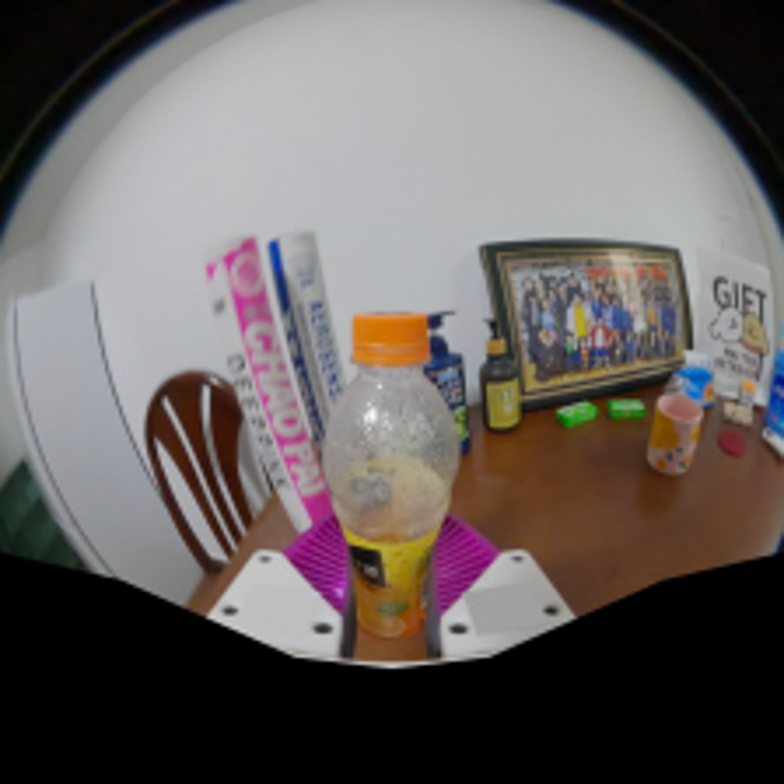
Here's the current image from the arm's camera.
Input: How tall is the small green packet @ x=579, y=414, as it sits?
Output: 2.6 centimeters.
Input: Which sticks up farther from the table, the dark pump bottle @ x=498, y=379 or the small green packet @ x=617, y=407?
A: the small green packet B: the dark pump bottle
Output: B
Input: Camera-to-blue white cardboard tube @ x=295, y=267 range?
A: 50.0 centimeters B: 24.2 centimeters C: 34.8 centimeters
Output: C
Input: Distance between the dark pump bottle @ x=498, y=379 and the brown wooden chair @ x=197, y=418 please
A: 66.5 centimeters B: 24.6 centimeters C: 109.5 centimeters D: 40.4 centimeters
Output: A
